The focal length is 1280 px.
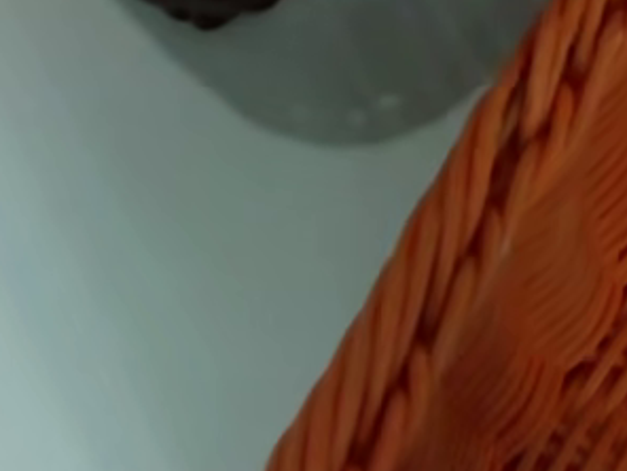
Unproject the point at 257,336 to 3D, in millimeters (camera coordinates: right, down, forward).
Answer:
(-11, 19, 239)

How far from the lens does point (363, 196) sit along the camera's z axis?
0.24 metres

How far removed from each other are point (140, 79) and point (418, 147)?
5.4 cm

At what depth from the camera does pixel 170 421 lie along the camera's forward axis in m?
0.24

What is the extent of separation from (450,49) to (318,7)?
0.03 m

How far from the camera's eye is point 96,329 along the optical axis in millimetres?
238

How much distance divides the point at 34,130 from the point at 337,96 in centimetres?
5.7

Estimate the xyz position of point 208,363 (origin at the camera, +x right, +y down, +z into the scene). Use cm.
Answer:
(-1.9, 2.4, 23.8)

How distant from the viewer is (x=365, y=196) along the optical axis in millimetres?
245

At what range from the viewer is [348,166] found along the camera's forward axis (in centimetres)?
24.6

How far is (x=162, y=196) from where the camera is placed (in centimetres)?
24.4

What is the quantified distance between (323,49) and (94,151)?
47mm

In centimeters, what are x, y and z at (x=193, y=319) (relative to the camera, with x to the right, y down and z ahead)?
(-2.2, 1.6, 23.9)

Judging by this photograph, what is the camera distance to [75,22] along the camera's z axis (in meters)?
0.25

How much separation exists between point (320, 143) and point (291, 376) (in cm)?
4.5

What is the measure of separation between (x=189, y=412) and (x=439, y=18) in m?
0.09

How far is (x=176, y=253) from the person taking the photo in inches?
9.53

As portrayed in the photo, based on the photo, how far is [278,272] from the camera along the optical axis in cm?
24.2
